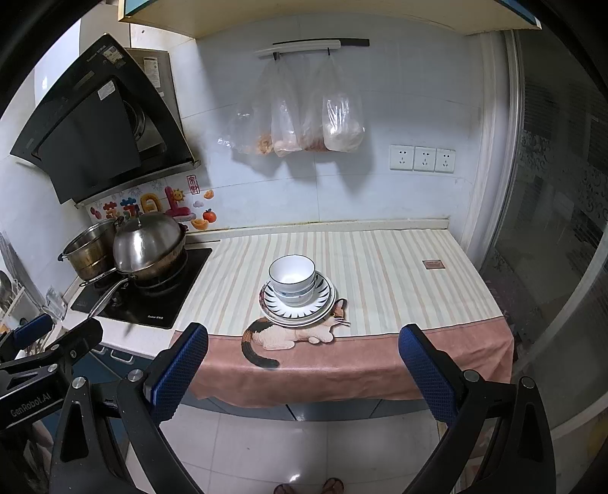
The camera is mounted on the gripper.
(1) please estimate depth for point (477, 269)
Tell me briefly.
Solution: The camera sees point (477, 269) at a depth of 77.5 centimetres.
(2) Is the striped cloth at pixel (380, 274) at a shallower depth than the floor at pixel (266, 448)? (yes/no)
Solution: yes
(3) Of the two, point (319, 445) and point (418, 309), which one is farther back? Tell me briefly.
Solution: Of point (319, 445) and point (418, 309), the more distant from the viewpoint is point (319, 445).
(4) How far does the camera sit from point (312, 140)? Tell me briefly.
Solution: In this image, the depth of point (312, 140) is roughly 67.1 centimetres.
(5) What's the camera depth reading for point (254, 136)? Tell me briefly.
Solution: Seen from the camera, point (254, 136) lies at a depth of 64.7 centimetres.
